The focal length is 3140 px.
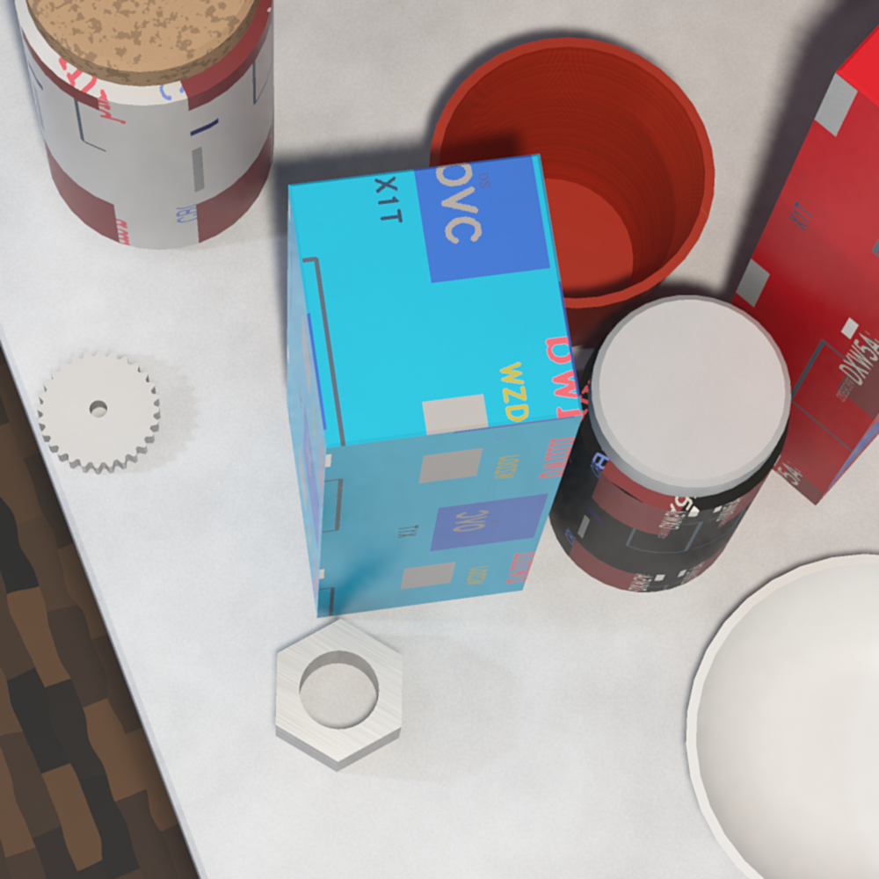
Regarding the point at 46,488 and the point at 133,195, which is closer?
the point at 133,195

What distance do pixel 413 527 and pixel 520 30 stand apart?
8.95 inches

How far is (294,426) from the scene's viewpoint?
965 mm

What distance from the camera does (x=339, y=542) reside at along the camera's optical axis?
89.2cm

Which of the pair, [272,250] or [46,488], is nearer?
[272,250]

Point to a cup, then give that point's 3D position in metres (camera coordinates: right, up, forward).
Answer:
(593, 163), at (0.050, 0.089, 1.012)

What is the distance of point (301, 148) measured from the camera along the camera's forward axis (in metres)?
1.030

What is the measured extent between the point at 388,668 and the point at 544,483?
12.8 cm

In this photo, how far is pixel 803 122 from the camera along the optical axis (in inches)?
40.99

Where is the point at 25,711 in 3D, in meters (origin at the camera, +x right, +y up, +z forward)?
(-0.234, -0.154, 1.776)

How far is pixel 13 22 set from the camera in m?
1.037

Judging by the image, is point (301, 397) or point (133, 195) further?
point (133, 195)

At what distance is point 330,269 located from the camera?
0.801 m

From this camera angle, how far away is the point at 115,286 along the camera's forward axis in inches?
39.94

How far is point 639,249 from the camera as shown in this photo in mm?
1014

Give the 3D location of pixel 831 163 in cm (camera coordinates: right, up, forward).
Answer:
(9.8, 6.9, 78.7)

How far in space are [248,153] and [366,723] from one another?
0.179 metres

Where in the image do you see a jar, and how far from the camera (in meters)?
[671, 442], 0.873 meters

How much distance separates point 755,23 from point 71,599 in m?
0.841
